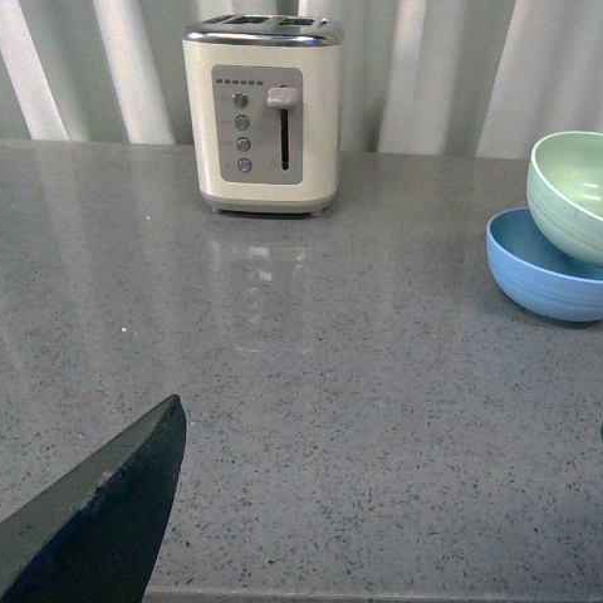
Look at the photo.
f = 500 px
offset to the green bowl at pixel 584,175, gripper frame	199 millimetres to the right; 45 millimetres down; 349 millimetres forward
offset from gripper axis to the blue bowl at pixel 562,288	146 millimetres to the right; 94 millimetres down
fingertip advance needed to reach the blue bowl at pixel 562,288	234 millimetres
